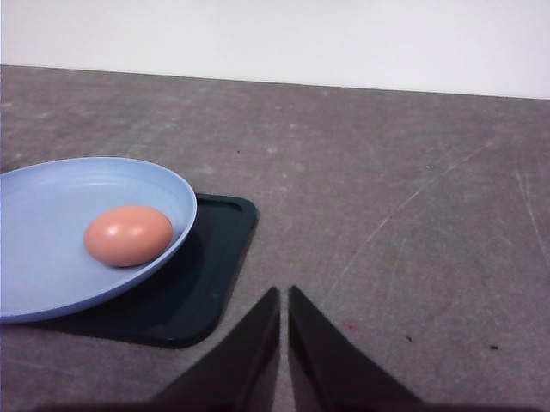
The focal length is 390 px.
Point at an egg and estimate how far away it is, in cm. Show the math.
Location: (129, 235)
Endpoints: (125, 205), (131, 266)
Size in pixels = √((131 − 125)² + (266 − 205)²) = 61 px
Actual size ≈ 4.4 cm
Distance = focal length × actual size ÷ size in pixels = 390 × 4.4 ÷ 61 = 28.1 cm
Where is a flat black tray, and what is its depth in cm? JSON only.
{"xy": [198, 291], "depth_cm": 27.3}
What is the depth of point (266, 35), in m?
0.668
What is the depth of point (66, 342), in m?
0.241
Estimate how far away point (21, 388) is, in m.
0.214
